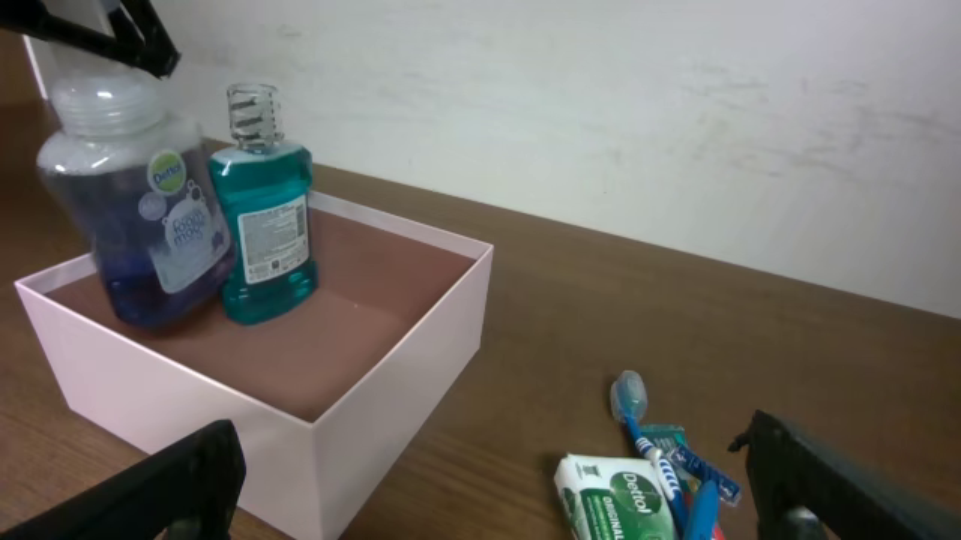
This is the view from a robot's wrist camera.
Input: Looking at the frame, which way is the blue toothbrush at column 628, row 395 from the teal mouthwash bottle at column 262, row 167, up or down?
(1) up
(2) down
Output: 2
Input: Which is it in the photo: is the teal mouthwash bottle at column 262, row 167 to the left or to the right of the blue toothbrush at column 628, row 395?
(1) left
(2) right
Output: 1
